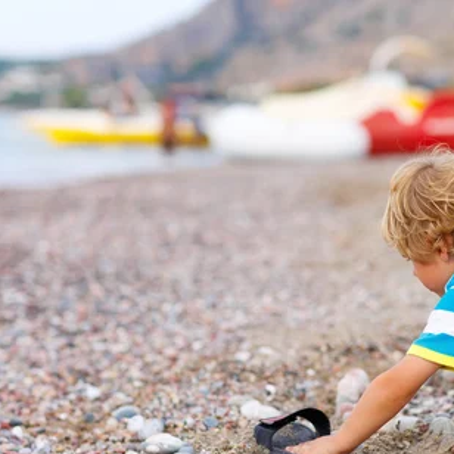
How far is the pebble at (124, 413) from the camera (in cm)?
362.0
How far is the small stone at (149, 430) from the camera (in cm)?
342.6
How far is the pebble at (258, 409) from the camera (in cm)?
357.2
